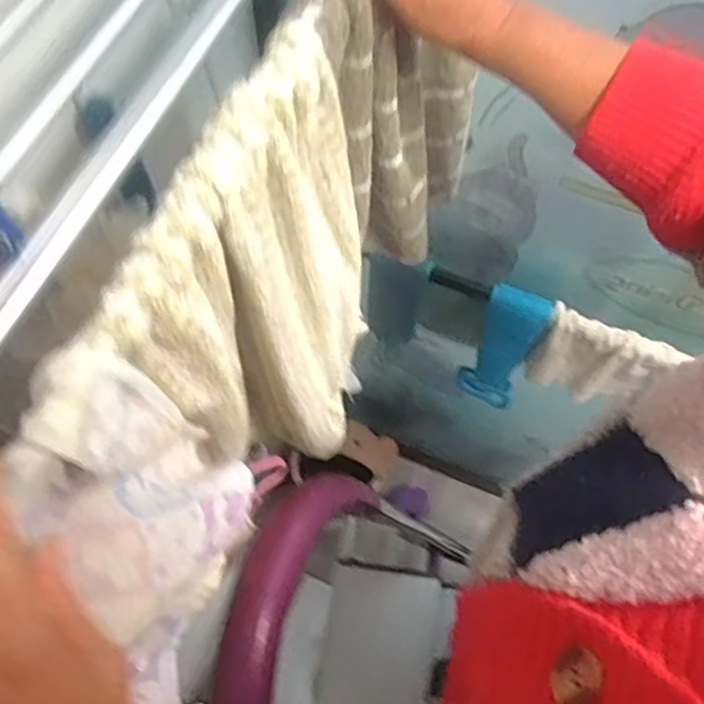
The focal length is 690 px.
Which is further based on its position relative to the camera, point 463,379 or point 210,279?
point 463,379

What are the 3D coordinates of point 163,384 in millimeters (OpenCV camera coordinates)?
(-96, 16, 354)

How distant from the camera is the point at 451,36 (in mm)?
408

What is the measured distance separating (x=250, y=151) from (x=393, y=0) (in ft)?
0.457

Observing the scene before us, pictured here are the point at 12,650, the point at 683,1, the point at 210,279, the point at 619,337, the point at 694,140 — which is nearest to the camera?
the point at 12,650

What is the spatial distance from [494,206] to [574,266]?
14.9 centimetres

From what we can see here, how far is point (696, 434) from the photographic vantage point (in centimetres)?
29.0

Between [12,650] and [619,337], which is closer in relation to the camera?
[12,650]

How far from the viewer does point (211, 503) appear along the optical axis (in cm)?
40.5

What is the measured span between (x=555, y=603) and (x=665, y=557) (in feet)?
0.177

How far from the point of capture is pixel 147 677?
41.6 cm

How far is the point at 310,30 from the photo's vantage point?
365 millimetres

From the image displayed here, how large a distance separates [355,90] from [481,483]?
5.342 ft

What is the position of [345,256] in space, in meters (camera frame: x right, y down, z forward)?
(-0.004, -0.069, 0.504)

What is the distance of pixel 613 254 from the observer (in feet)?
2.865

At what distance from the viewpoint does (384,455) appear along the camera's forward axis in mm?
1781

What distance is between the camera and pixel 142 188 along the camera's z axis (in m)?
0.615

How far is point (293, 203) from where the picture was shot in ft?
1.287

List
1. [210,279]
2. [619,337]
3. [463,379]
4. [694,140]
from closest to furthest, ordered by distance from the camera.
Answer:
[210,279]
[694,140]
[619,337]
[463,379]

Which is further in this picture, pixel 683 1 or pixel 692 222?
pixel 683 1

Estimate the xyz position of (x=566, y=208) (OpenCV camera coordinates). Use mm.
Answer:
(259, -174, 832)

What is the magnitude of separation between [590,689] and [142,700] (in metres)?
0.265

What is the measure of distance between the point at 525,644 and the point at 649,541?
0.238ft
